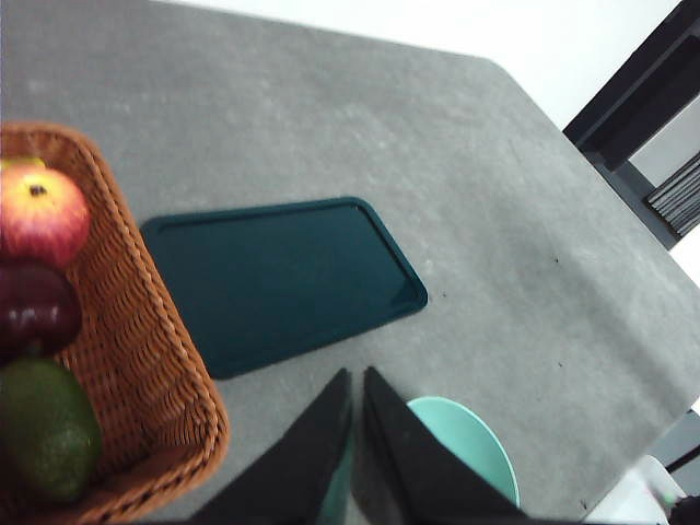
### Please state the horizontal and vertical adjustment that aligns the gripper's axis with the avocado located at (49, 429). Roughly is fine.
To center the avocado located at (49, 429) on the tool axis, the gripper moves 0.16 m to the left and 0.10 m down.

